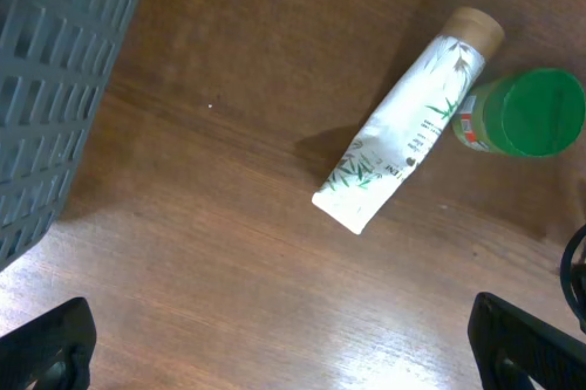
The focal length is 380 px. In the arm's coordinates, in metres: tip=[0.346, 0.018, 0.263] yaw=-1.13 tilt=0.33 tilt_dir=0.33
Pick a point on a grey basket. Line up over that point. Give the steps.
Grey basket: at (16, 31)
Going straight down, the gripper lands at: (273, 181)
Offset right in the picture ≈ -0.122 m
Offset up in the picture ≈ 0.093 m
Picture right, in the arm's axes = (cos(yaw), sin(yaw)) = (cos(-1.13), sin(-1.13)) = (0.427, -0.904)
Picture up, in the arm's axes = (-sin(yaw), cos(yaw)) = (0.904, 0.427)
Move = offset right × picture right + offset up × picture up = -0.122 × (0.427, -0.904) + 0.093 × (0.904, 0.427) = (0.032, 0.150) m
Target = tip + move = (0.346, 0.018) + (0.032, 0.150) = (0.378, 0.168) m
Length of the move = √(0.032² + 0.150²) = 0.153 m
Lined up already (within 0.02 m)? 0.153 ≥ 0.02, so no
